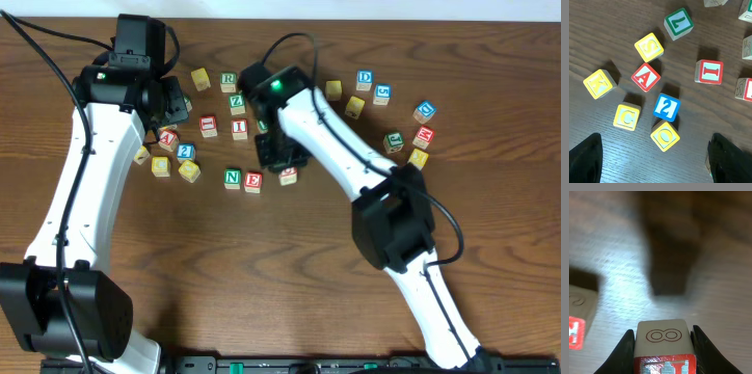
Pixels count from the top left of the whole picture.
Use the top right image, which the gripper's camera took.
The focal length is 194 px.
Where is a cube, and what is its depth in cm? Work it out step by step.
Pixel: (645, 76)
Edge pixels: (637, 69), (653, 85)
Size in the image = sqrt((653 - 637)^2 + (85 - 69)^2) = 23 px
Real size ≈ 2.9 cm
Depth = focal length * real size / size in the image = 194 * 2.9 / 23 = 24.5 cm
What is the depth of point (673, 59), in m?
0.286
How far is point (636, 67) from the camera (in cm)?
28.6
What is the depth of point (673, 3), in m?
0.288
